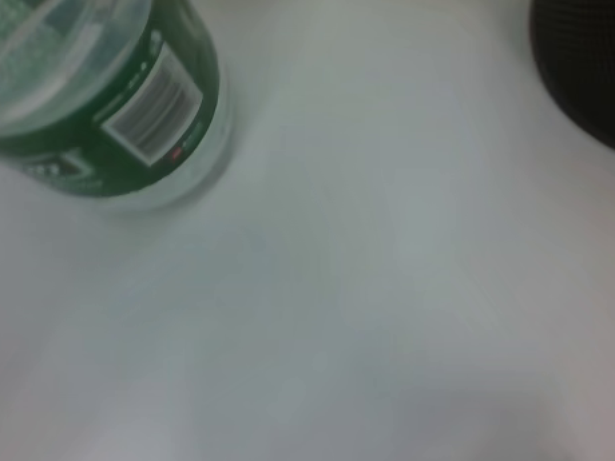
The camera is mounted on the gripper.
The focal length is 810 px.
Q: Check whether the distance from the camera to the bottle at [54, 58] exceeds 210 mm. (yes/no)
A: No.
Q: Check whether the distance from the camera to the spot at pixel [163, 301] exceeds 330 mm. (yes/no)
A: No.
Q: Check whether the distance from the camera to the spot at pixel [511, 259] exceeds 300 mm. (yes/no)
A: No.
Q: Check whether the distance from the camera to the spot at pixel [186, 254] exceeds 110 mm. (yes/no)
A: Yes.
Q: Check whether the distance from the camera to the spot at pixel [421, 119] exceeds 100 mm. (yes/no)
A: Yes.
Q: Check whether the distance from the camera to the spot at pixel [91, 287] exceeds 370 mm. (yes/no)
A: No.
